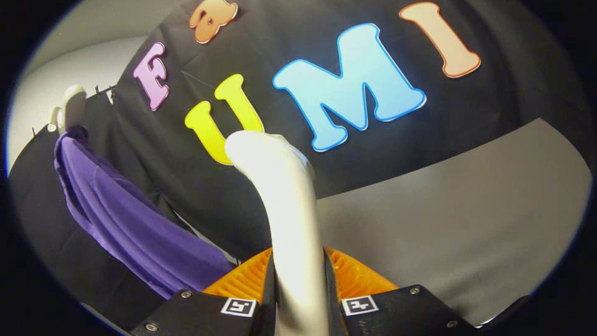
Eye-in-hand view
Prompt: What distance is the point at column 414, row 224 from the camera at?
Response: Approximately 9.1 inches.

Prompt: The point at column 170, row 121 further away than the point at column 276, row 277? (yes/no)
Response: Yes.

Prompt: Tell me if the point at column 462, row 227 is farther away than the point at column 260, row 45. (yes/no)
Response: No.

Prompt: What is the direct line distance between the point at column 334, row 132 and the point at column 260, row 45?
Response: Approximately 15.5 inches.

